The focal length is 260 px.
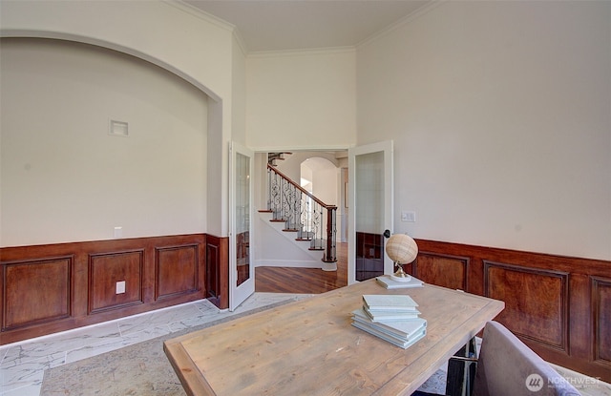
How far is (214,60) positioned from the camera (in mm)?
3180

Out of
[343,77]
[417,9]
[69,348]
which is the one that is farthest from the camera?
[343,77]

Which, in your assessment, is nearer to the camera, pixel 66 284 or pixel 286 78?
pixel 66 284

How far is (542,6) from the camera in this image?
2180 millimetres

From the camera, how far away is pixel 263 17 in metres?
3.10

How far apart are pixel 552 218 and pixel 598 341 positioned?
3.00ft

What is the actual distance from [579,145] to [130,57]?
4.39 metres

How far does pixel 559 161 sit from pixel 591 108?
16.4 inches

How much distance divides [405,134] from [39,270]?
4051 millimetres

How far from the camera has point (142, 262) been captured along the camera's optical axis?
308 cm

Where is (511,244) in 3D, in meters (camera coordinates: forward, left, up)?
(2.35, -1.83, -0.42)

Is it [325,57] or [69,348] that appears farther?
[325,57]

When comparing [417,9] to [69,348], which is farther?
[417,9]

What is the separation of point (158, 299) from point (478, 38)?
4.46 meters

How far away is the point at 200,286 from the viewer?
3506 mm

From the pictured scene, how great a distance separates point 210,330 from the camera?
3.99 ft

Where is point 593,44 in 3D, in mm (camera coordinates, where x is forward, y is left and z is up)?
(1973, -2152, 1149)

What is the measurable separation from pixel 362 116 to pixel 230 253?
8.19 feet

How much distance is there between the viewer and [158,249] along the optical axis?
10.5 feet

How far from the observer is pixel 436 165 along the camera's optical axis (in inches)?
112

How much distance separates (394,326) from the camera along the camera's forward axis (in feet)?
3.61

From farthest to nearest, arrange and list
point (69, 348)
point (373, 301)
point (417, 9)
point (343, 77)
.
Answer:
point (343, 77) → point (417, 9) → point (69, 348) → point (373, 301)

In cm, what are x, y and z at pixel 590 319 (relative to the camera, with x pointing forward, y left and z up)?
(196, -212, -90)
